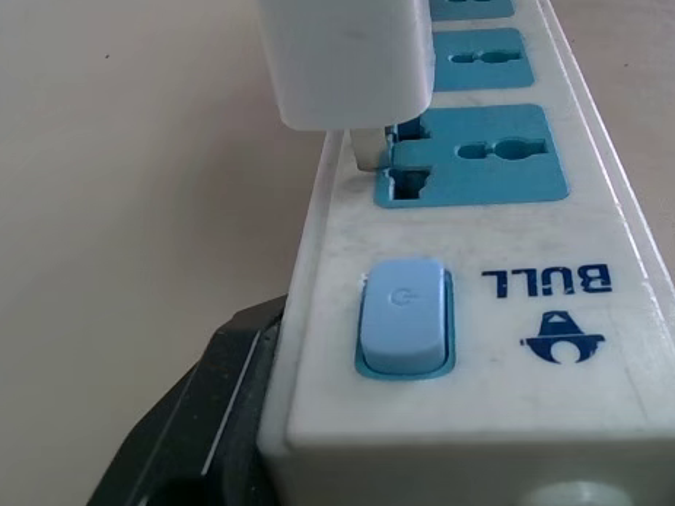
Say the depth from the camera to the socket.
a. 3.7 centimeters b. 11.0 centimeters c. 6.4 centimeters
b. 11.0 centimeters

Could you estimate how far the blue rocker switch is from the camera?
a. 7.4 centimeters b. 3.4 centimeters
a. 7.4 centimeters

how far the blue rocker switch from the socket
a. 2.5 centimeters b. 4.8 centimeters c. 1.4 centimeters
b. 4.8 centimeters

